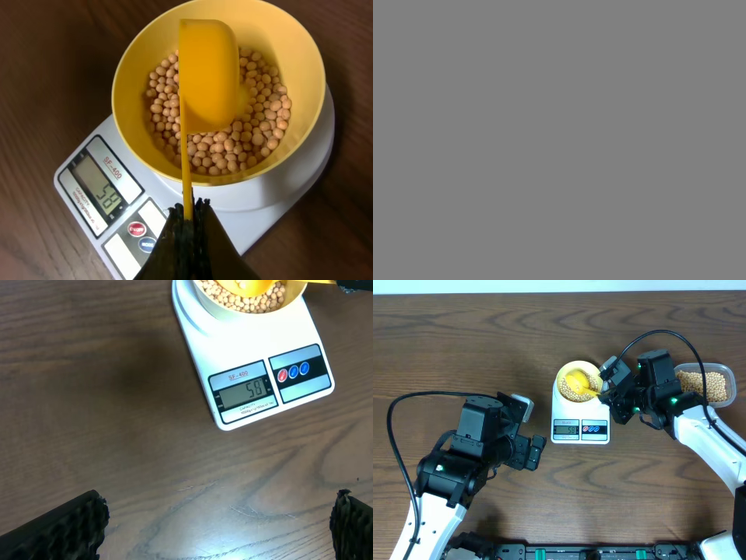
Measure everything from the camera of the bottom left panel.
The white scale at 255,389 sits 202 millimeters from the gripper's fingertips.
